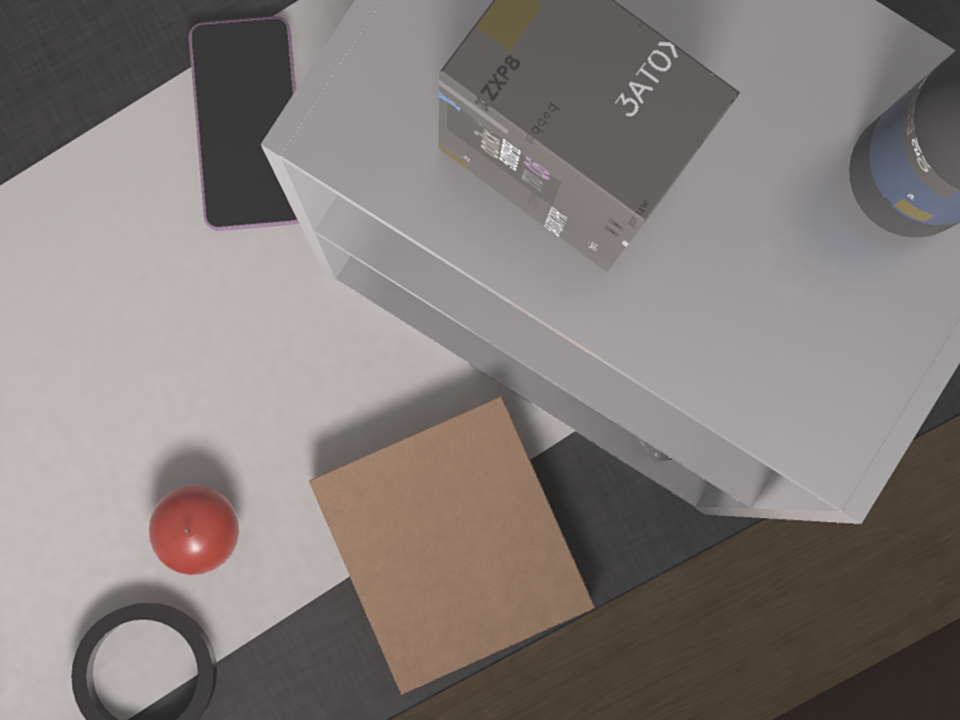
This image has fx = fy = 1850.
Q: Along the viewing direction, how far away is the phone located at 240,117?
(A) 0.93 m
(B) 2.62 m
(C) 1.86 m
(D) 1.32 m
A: D
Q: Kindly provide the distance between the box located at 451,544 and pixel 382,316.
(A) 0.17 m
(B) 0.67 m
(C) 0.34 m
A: A
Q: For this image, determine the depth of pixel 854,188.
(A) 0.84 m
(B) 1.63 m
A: A
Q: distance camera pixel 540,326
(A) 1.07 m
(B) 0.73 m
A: A
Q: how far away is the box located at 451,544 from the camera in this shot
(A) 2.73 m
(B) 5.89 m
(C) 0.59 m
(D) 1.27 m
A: D
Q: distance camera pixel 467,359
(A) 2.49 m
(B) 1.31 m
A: B
